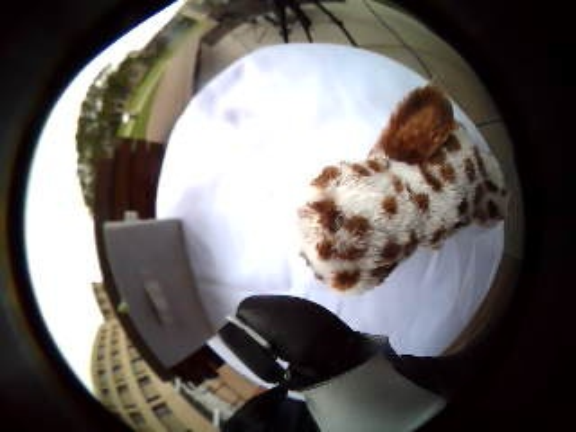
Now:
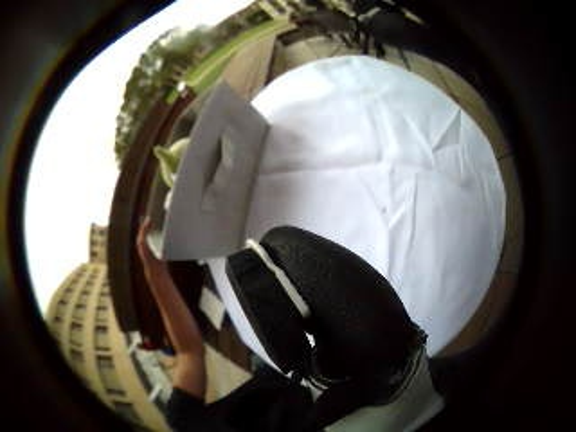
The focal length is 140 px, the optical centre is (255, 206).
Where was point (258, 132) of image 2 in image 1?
[173, 243]
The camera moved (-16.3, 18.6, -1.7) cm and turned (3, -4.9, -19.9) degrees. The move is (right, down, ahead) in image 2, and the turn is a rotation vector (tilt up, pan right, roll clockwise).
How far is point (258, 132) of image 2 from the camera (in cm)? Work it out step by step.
Same point in image 1: (173, 243)
Lens distortion: too large to triangulate
Depth by eye ≈ 27.1 cm
